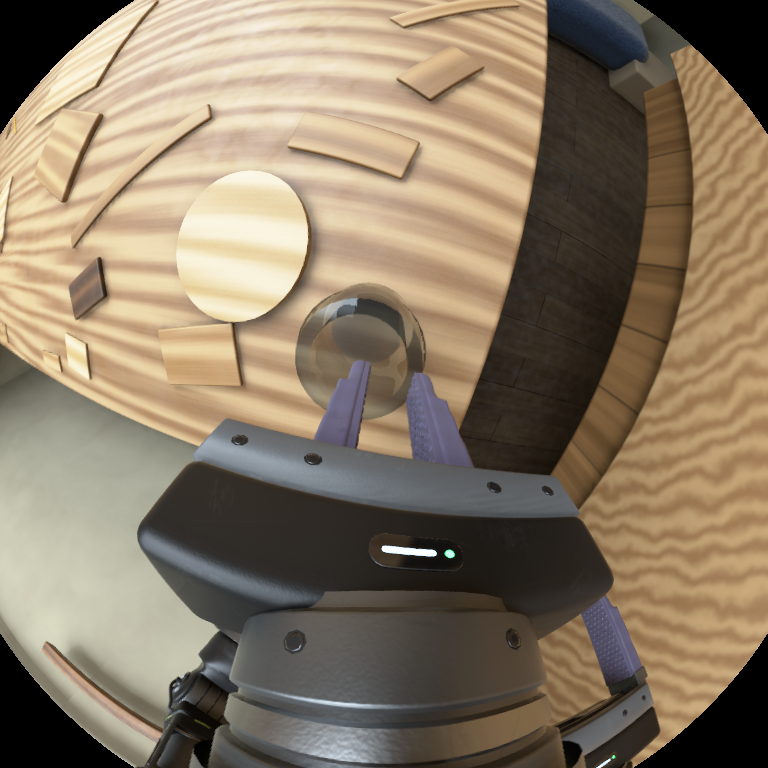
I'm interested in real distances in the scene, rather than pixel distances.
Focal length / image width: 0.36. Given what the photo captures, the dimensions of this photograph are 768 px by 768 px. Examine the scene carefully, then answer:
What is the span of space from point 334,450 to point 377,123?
313 millimetres

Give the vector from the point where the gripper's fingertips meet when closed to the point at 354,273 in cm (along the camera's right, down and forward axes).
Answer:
(-3.3, -11.2, 7.8)

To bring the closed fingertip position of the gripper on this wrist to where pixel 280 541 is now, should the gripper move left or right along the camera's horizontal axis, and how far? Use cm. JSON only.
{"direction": "left", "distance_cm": 2.2}

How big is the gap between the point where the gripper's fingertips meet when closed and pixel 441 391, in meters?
0.14

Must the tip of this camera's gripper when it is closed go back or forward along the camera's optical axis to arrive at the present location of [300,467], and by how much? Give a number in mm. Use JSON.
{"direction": "back", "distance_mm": 123}

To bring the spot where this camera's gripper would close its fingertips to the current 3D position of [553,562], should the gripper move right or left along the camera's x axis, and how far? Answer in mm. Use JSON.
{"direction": "right", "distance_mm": 35}

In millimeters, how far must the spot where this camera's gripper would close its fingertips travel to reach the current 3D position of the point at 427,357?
125

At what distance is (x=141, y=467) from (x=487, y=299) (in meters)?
1.58

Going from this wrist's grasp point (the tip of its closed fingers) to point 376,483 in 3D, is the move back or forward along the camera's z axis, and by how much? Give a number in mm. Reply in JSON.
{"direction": "back", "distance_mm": 122}

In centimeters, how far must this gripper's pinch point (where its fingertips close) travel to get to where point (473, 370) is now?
15.5

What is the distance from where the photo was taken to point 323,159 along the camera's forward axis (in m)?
0.21

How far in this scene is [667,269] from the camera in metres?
0.28

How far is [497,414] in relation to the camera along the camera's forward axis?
1147mm

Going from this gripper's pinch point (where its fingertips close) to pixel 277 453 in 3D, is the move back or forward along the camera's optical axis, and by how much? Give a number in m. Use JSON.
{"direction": "back", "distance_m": 0.121}

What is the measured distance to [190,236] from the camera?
0.23m

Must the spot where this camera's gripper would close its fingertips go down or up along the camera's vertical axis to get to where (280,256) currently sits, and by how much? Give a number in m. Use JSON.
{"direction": "up", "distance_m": 0.127}

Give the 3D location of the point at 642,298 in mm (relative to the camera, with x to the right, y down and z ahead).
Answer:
(503, -166, 351)

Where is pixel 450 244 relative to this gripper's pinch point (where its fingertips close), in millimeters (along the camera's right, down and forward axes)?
(64, -141, 64)

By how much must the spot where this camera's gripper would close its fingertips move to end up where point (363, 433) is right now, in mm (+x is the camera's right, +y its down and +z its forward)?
(-29, 62, 153)

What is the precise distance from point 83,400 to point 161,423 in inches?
76.53
